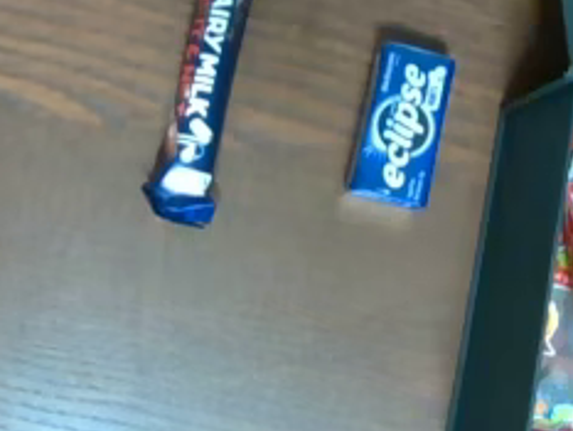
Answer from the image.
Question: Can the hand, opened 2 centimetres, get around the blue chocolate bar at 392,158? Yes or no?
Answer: No

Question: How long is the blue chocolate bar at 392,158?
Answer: 7.7 centimetres

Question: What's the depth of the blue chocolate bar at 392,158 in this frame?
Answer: 39.1 centimetres

